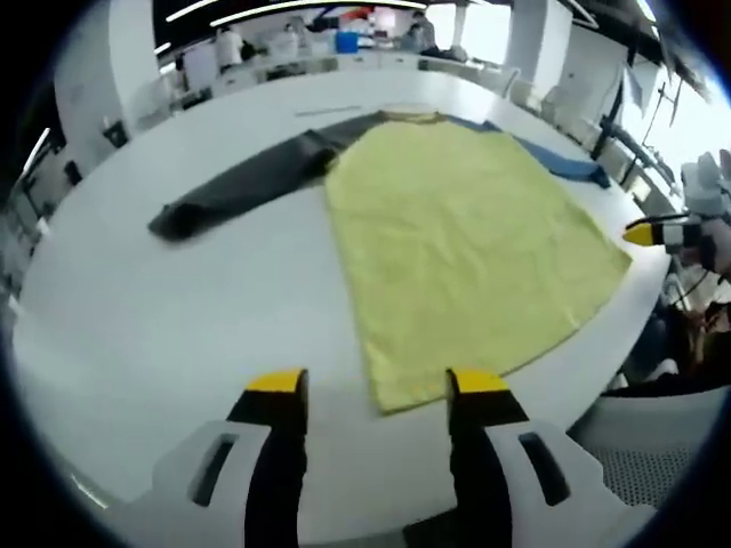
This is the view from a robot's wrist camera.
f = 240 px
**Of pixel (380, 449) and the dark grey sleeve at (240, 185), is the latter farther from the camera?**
yes

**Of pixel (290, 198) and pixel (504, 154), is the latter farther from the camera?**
yes

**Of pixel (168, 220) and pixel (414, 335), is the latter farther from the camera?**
no

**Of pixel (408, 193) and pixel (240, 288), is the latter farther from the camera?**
no

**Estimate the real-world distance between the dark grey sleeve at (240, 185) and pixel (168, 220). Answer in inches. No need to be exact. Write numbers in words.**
four inches

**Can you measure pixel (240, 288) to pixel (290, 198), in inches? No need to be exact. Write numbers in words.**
four inches

